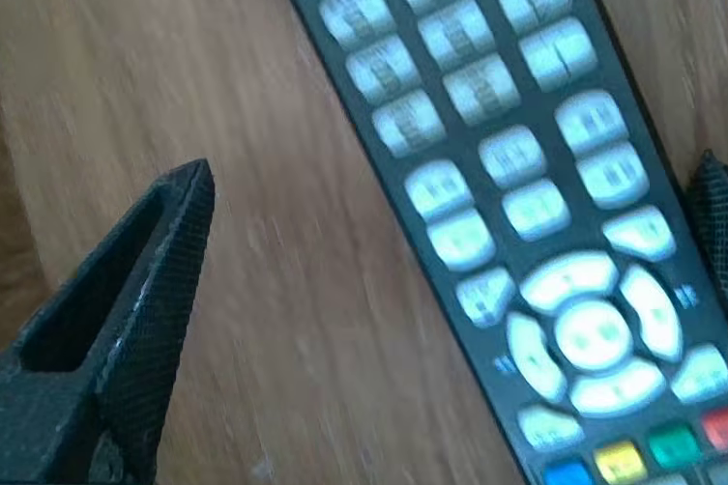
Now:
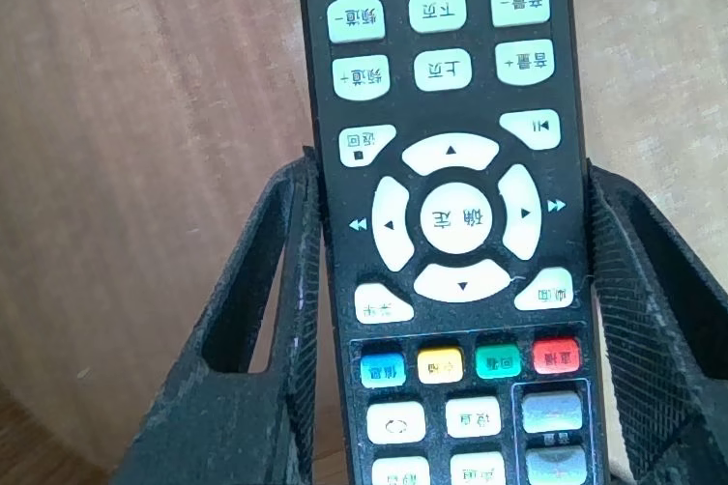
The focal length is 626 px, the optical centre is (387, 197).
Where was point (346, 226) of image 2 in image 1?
moved
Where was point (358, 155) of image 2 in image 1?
moved
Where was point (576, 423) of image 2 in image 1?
moved
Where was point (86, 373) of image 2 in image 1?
[269, 465]
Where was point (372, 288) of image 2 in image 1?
moved
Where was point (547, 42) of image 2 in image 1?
moved
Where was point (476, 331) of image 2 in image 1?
moved
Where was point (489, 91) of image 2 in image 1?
moved
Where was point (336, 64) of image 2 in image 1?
moved
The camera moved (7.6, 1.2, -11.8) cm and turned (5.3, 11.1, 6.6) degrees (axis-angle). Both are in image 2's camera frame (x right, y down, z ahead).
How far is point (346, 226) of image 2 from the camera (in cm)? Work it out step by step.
Match in image 1: it moved, so can't triangulate
Depth by eye ≈ 11.8 cm
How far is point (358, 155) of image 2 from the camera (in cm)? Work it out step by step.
Match in image 1: it moved, so can't triangulate
Depth by eye ≈ 11.7 cm
